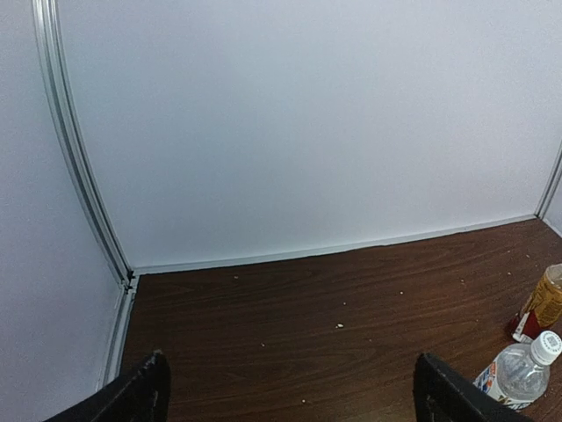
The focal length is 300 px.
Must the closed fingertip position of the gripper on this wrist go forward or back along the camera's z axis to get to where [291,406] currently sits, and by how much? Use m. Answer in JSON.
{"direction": "forward", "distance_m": 0.249}

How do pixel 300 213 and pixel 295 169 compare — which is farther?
pixel 300 213

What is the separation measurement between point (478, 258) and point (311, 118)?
0.471m

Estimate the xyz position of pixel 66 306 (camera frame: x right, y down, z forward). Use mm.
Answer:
(-330, 128, 341)

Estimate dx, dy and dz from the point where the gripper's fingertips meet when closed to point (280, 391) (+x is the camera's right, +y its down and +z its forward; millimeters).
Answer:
(-12, 183, 268)

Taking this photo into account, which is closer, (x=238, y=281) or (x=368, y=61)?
(x=368, y=61)

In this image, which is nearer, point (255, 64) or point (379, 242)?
point (255, 64)

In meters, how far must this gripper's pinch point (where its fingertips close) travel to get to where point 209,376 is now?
0.353

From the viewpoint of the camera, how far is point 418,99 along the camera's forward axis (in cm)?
48.0

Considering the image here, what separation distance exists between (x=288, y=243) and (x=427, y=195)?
32.2cm

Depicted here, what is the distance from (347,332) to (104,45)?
1.942 feet

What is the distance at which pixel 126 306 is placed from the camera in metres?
0.483

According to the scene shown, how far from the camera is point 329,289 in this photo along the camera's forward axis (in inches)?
20.39

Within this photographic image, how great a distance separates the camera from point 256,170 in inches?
19.85

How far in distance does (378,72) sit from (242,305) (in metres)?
0.460

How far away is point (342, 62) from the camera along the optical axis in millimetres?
427

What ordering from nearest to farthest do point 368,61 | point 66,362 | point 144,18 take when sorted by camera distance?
point 66,362 → point 144,18 → point 368,61

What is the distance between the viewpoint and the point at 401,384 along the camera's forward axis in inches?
14.10

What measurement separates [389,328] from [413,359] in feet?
0.222

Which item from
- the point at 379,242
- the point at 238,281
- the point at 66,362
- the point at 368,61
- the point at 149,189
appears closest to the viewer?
the point at 66,362

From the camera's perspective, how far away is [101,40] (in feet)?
1.094

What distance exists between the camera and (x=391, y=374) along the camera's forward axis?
375 mm

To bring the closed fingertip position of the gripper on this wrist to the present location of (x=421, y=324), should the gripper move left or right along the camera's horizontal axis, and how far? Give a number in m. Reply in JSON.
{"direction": "right", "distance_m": 0.222}

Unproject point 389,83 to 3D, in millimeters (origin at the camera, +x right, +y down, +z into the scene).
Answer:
(175, -236, 457)

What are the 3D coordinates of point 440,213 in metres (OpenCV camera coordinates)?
(0.359, -0.016, 0.639)

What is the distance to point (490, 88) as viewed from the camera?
0.484m

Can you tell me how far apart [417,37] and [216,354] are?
0.620 m
